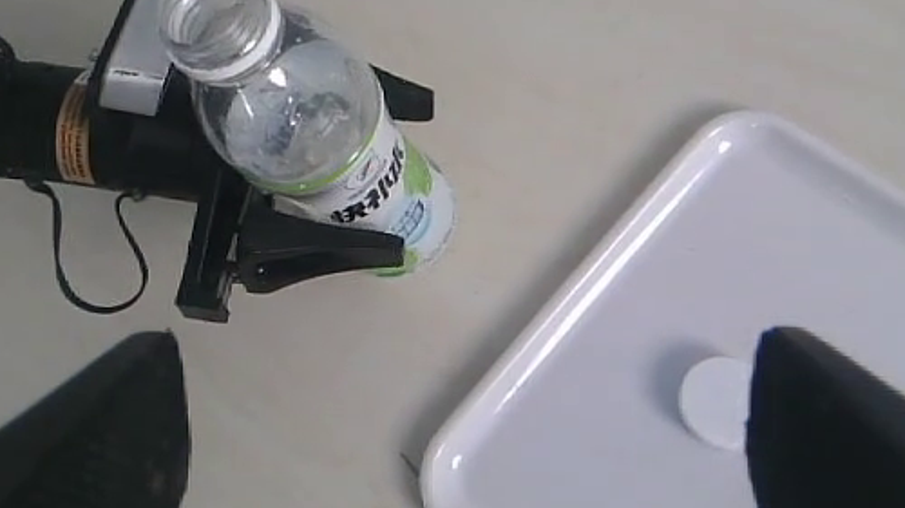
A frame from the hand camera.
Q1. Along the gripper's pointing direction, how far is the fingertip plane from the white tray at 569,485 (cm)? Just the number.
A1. 23.9

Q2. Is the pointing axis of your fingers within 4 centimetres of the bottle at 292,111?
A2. nope

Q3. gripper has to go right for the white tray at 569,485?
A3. yep

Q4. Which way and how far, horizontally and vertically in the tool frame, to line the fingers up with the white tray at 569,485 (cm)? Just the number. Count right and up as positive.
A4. 5.3, -22.3

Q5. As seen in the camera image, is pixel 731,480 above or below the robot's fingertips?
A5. below

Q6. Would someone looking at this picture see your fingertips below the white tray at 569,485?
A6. nope

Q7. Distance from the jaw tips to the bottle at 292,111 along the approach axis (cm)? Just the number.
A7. 18.4

